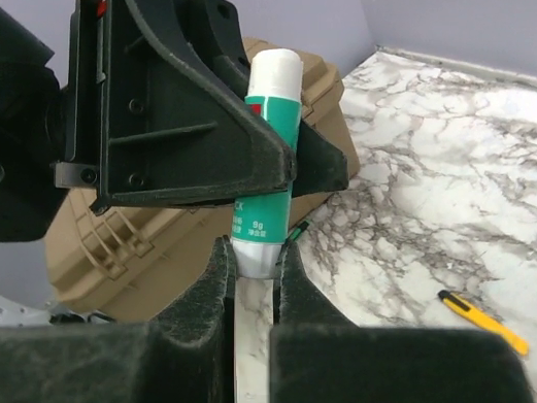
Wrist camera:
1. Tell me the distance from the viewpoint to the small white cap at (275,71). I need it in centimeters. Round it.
13 centimeters.
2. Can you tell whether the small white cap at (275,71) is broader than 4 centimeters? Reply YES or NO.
NO.
